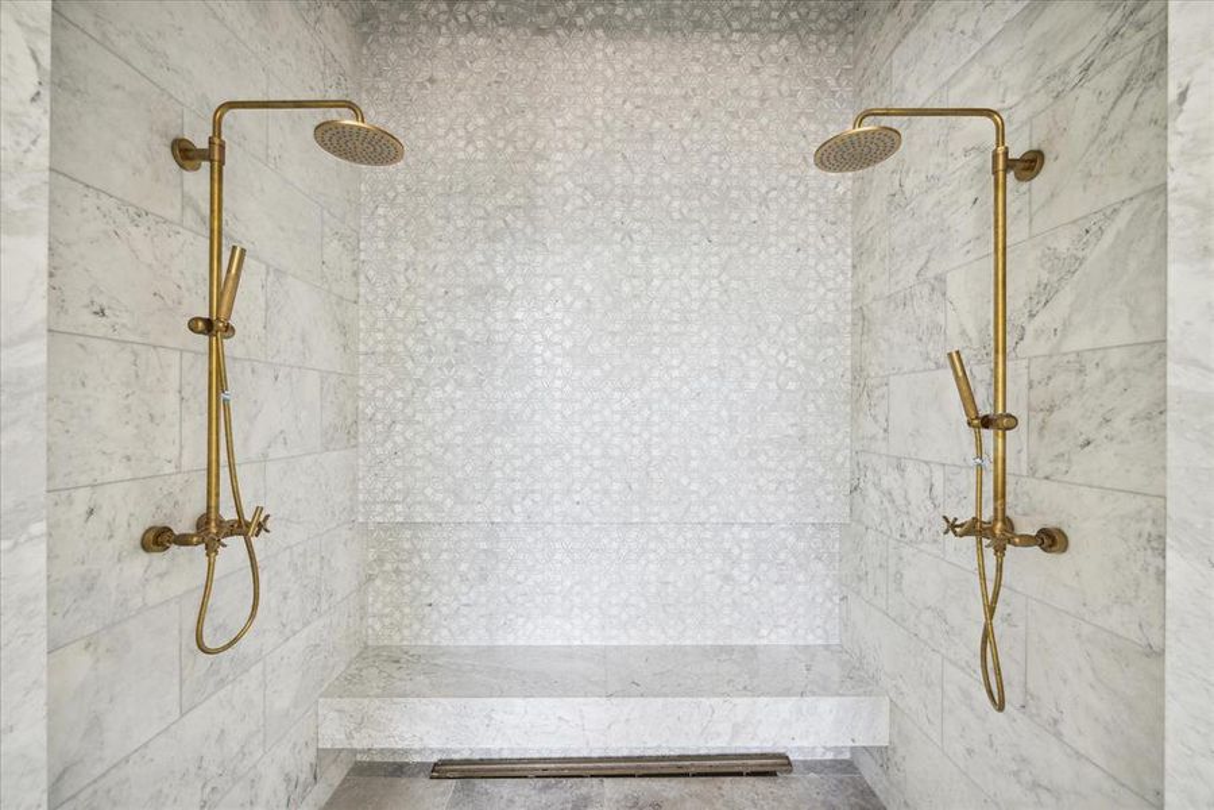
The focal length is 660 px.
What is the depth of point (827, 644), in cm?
252.3
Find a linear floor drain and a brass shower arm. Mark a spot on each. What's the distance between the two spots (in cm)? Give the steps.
Linear floor drain: at (617, 767), depth ≈ 232.0 cm
Brass shower arm: at (223, 110), depth ≈ 155.4 cm
Offset in the image plane ≈ 216.8 cm
Depth offset = 232.0 − 155.4 = 76.6 cm
Distance = √(offset in the image plane² + depth offset²) = √(216.8² + 76.6²) = 229.9 cm
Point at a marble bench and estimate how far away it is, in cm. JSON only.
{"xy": [602, 702], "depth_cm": 216.1}
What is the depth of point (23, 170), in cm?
102.9
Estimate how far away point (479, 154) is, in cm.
248.4
